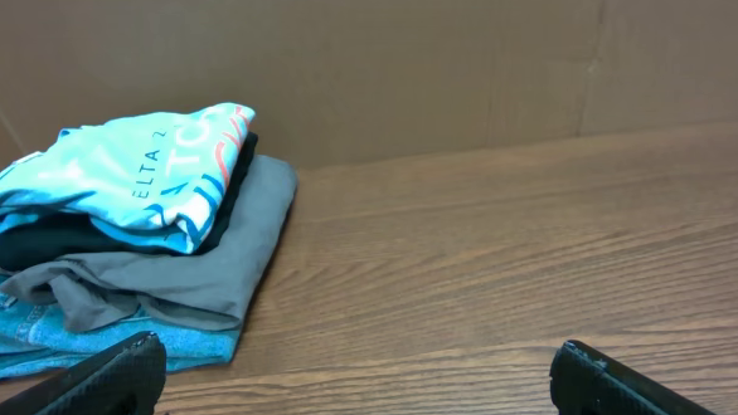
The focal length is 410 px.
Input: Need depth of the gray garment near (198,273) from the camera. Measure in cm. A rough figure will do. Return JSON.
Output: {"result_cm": 32}
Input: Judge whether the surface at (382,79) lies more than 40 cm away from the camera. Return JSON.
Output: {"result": true}
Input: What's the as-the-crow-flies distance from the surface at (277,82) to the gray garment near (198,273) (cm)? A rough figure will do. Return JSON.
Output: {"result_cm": 32}
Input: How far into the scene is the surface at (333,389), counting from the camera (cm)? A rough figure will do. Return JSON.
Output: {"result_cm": 28}
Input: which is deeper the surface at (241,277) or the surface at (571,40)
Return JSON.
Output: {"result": "surface at (571,40)"}
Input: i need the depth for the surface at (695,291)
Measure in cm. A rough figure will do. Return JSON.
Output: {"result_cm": 33}
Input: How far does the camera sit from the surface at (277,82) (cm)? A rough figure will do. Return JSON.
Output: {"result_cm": 55}
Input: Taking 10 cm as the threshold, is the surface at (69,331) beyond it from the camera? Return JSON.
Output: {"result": true}
